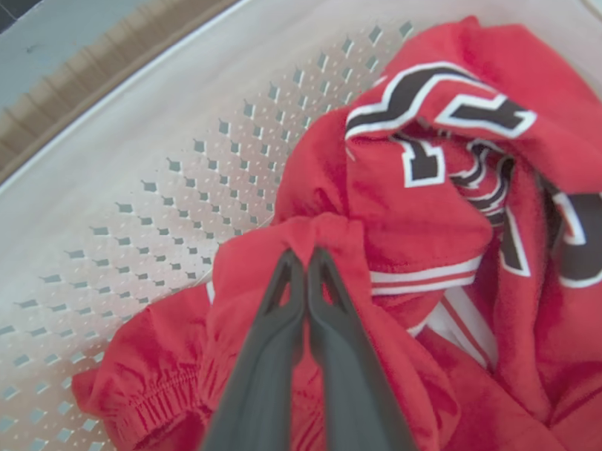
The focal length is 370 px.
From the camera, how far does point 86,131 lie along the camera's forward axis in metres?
0.11

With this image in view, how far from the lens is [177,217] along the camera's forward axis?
182 millimetres

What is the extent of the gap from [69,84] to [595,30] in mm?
154

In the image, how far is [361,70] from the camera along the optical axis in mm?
152

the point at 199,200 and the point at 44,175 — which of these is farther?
the point at 199,200

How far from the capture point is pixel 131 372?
18.8cm

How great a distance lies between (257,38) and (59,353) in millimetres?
176

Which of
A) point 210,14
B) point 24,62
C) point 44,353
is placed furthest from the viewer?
point 24,62

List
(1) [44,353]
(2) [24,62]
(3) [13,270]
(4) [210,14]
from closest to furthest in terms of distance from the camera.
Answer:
(4) [210,14], (3) [13,270], (1) [44,353], (2) [24,62]

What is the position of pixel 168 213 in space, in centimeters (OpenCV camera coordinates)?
(-6.3, -0.6, 17.4)

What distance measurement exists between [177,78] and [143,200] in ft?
0.19

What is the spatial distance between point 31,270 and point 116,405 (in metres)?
0.09

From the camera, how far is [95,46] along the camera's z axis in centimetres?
9.7

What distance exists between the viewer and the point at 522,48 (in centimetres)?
11.7

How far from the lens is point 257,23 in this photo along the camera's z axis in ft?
0.40

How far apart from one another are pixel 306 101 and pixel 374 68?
1.30 inches

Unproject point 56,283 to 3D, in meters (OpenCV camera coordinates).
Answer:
(-0.101, 0.024, 0.153)

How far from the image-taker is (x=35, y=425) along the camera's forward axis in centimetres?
17.7

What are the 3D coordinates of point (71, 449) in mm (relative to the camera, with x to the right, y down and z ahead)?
(-118, 115, 190)

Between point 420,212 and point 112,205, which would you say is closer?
point 420,212

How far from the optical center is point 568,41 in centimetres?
10.8

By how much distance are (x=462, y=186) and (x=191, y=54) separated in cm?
9.9

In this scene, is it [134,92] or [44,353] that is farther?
[44,353]
